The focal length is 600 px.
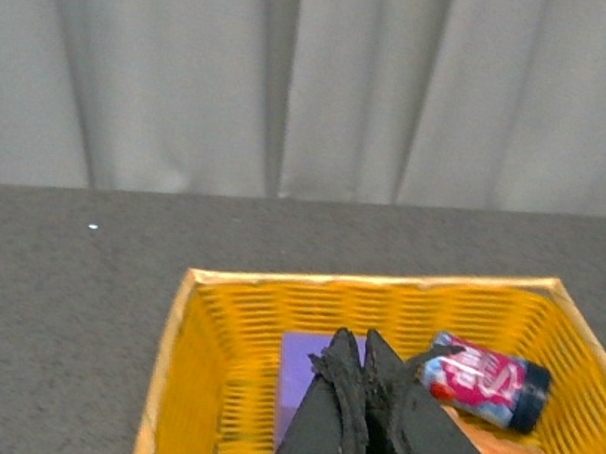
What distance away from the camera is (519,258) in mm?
577

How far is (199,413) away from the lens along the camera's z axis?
376 mm

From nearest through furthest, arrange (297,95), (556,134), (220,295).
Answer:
1. (220,295)
2. (297,95)
3. (556,134)

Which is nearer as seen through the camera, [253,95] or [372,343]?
[372,343]

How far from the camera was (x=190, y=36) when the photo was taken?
53.0 centimetres

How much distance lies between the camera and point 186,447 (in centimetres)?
34.4

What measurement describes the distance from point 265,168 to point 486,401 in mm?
326

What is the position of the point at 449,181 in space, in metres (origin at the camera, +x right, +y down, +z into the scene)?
(0.153, -0.047, 0.624)

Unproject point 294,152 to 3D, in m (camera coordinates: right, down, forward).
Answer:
(-0.008, -0.074, 0.589)

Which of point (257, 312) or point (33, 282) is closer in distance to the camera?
point (257, 312)

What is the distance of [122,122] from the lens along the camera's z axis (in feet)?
1.907

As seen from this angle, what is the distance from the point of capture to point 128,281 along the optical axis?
0.508 m

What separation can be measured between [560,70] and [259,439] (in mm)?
429

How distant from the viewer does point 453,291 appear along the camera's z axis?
1.447 feet

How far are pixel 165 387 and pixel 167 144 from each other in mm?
312

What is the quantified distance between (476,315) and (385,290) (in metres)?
0.073

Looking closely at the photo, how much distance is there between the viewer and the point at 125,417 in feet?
1.300

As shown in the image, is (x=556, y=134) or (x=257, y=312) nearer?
(x=257, y=312)

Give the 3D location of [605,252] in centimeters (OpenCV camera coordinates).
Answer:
(30.3, 2.6, 59.6)

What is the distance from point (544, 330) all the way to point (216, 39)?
0.365 metres

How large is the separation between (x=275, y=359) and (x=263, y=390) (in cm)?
2.9

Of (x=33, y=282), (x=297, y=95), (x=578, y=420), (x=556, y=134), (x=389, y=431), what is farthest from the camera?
(x=556, y=134)

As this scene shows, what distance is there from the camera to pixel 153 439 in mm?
312
